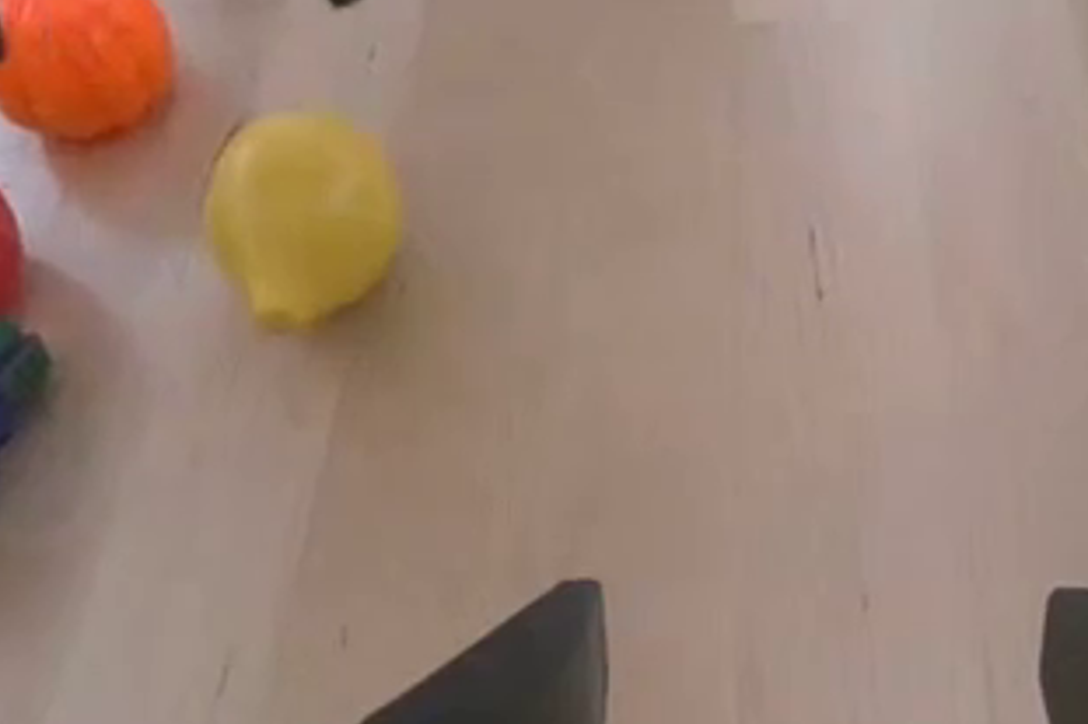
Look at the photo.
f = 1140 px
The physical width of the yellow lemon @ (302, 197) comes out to 4.4 cm.
